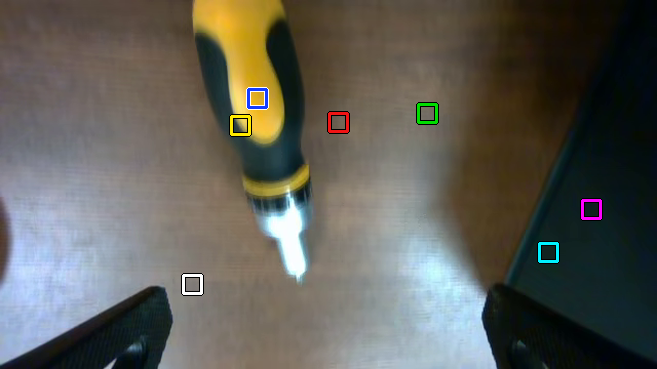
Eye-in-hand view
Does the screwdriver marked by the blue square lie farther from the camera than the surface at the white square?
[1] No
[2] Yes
1
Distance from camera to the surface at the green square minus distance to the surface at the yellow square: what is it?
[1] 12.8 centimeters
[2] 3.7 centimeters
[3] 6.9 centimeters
2
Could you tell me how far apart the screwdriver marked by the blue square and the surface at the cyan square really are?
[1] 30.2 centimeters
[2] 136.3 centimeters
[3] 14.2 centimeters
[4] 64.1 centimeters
3
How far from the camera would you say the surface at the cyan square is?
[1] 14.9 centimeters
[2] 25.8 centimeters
1
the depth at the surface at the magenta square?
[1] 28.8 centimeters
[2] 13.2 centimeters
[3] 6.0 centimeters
2
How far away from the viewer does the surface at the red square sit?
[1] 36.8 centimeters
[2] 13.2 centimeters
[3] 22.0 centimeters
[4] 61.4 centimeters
2
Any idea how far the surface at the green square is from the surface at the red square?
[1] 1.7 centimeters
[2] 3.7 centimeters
2
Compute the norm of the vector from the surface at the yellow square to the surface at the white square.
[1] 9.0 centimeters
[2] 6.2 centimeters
1
